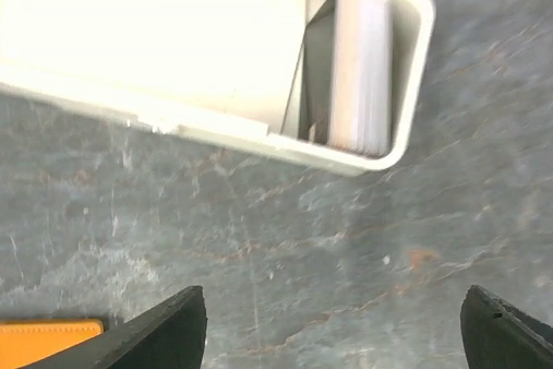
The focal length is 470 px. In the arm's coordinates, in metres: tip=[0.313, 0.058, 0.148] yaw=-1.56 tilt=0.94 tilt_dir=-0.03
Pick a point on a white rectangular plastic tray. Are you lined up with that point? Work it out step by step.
White rectangular plastic tray: pixel (52, 38)
Spot straight below the gripper: (324, 280)
Offset right in the picture ≈ -0.168 m
Offset up in the picture ≈ 0.150 m
Picture right, in the arm's axes = (cos(yaw), sin(yaw)) = (cos(-1.56), sin(-1.56)) = (0.011, -1.000)
Picture up, in the arm's axes = (-sin(yaw), cos(yaw)) = (1.000, 0.011)
Move = offset right · picture right + offset up · picture up = -0.168 · (0.011, -1.000) + 0.150 · (1.000, 0.011) = (0.148, 0.170) m
Goal = tip + move = (0.313, 0.058) + (0.148, 0.170) = (0.461, 0.228) m
Length of the move = √(0.148² + 0.170²) = 0.225 m
Lined up (within 0.02 m)? 0.225 ≥ 0.02, so no
